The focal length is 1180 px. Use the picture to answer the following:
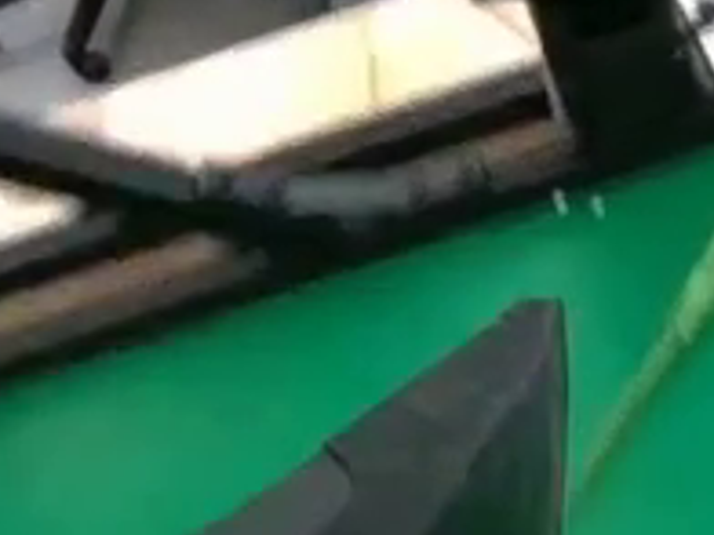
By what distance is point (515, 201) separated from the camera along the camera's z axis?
47.3 cm

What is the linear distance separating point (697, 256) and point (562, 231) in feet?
0.191

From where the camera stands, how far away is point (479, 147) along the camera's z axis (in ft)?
1.618

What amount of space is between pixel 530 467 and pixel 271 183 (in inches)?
15.87

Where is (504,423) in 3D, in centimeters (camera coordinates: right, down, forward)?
(1.0, 1.0, 7.8)

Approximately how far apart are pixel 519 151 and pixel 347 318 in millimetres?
94

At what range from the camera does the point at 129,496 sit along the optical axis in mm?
461

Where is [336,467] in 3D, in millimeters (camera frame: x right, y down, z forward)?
(-1, 12, 75)

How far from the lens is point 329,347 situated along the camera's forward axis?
471 mm

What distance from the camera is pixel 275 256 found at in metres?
0.489

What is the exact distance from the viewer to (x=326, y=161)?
51.0cm

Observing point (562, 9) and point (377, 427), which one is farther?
point (562, 9)

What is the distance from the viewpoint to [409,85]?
1.779ft

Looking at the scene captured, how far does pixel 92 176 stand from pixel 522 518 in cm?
39.7

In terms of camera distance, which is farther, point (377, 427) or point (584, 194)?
point (584, 194)

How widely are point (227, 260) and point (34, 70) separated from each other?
196.3 cm

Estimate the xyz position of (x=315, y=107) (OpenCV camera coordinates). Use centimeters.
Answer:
(-1.7, -7.5, 56.3)

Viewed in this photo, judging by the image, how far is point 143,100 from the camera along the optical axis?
63.3 centimetres

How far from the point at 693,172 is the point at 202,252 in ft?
0.667

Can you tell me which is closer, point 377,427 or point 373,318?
point 377,427

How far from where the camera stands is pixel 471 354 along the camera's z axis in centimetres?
9.1
